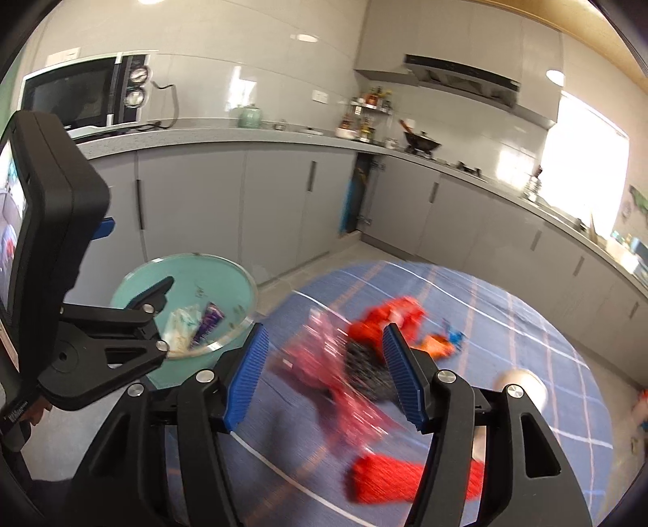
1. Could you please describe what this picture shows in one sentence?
A gripper with blue-tipped fingers reaches towards a table with a blue checked cloth, scattered with red and pink items beside a teal basin, in a kitchen with grey cabinets.
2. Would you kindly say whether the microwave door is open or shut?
Shut
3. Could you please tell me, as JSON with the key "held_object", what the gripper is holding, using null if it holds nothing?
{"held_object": null}
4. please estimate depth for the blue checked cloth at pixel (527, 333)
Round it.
I'd estimate 13 inches.
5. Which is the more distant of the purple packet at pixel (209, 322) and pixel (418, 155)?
Pixel (418, 155), it's more distant.
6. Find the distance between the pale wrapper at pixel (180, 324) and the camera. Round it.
Maybe 14 inches.
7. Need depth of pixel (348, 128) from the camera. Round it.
Somewhere near 79 inches.
